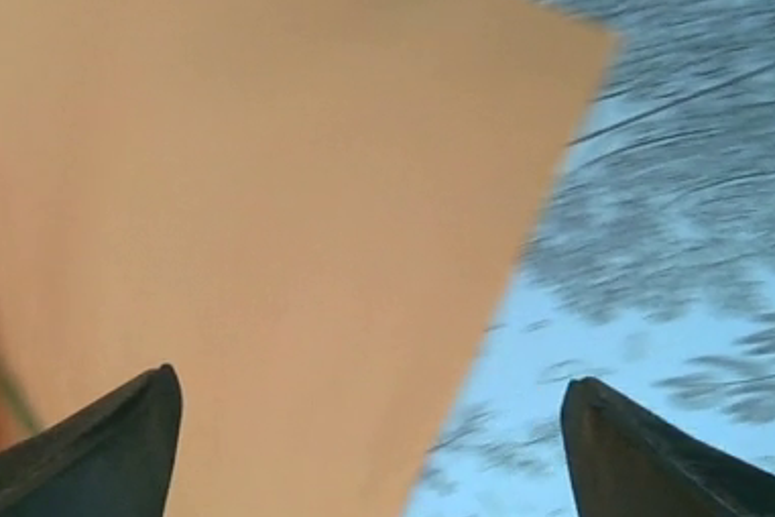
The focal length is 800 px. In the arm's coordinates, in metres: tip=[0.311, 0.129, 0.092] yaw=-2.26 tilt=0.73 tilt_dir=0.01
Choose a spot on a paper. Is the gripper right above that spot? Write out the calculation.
Paper: pixel (194, 212)
Where the gripper would land: (517, 281)
Error right in the picture ≈ -0.107 m
Error up in the picture ≈ 0.006 m
Picture right, in the arm's axes = (cos(yaw), sin(yaw)) = (cos(-2.26), sin(-2.26)) = (-0.636, -0.772)
Picture up, in the arm's axes = (-sin(yaw), cos(yaw)) = (0.772, -0.636)
Move = error right * picture right + error up * picture up = -0.107 * (-0.636, -0.772) + 0.006 * (0.772, -0.636) = (0.073, 0.079) m
Goal = tip + move = (0.311, 0.129) + (0.073, 0.079) = (0.384, 0.208) m
Distance to move = sqrt(0.073^2 + 0.079^2) = 0.108 m
Lined up (within 0.02 m)? 0.108 >= 0.02, so no
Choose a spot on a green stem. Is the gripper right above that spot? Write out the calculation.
Green stem: pixel (21, 408)
Where the gripper would land: (517, 281)
Error right in the picture ≈ -0.211 m
Error up in the picture ≈ -0.090 m
Picture right, in the arm's axes = (cos(yaw), sin(yaw)) = (cos(-2.26), sin(-2.26)) = (-0.636, -0.772)
Picture up, in the arm's axes = (-sin(yaw), cos(yaw)) = (0.772, -0.636)
Move = error right * picture right + error up * picture up = -0.211 * (-0.636, -0.772) + (-0.090) * (0.772, -0.636) = (0.065, 0.220) m
Goal = tip + move = (0.311, 0.129) + (0.065, 0.220) = (0.376, 0.349) m
Distance to move = sqrt(0.065^2 + 0.220^2) = 0.229 m
Lined up (within 0.02 m)? 0.229 >= 0.02, so no
